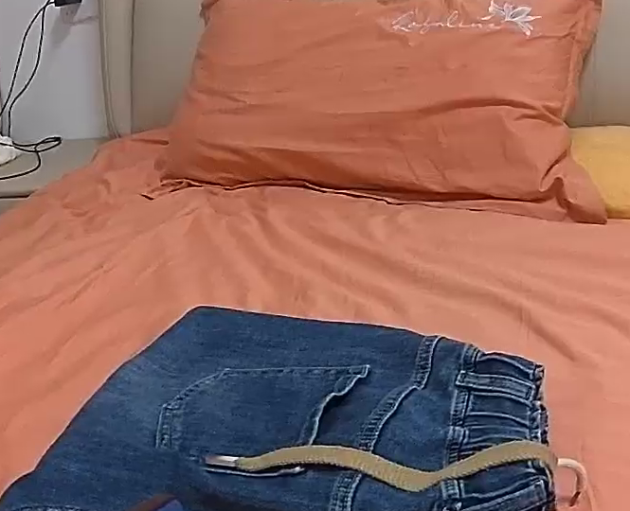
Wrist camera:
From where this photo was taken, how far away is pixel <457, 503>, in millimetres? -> 360 mm.
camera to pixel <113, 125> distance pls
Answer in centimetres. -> About 151.0 cm from the camera.
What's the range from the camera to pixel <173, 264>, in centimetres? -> Roughly 84.8 cm.
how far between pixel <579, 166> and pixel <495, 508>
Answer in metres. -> The distance is about 0.708 m.
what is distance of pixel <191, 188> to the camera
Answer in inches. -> About 44.8 in.
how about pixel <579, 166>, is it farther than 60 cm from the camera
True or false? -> True
